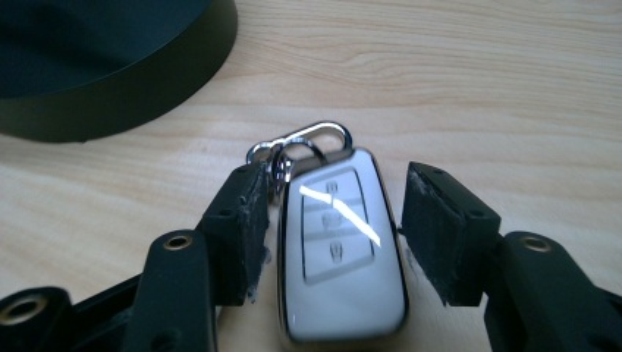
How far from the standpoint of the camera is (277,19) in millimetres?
188

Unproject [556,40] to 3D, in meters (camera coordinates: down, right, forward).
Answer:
(-0.072, 0.131, 0.168)

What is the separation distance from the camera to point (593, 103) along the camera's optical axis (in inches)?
5.73

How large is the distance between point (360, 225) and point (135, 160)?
10.8 cm

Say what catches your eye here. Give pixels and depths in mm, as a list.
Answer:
- tray (147, 81): 136 mm
- car key (341, 257): 85 mm

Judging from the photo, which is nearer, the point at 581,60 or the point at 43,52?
the point at 581,60

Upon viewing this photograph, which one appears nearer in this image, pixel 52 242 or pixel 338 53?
pixel 52 242

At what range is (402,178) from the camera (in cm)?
13.1

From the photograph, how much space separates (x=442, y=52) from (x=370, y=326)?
14.7 cm

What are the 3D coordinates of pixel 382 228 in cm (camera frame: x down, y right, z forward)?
(1.4, 2.0, 8.8)

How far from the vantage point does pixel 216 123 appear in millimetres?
150

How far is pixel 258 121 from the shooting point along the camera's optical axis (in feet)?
0.49

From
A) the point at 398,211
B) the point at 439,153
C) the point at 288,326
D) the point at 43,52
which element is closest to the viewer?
the point at 288,326

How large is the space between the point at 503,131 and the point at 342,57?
3.37 inches

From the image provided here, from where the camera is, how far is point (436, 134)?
0.14 m

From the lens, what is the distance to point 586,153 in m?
0.13

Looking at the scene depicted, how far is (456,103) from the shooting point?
14.9 centimetres

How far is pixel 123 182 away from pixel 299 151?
3.04 inches
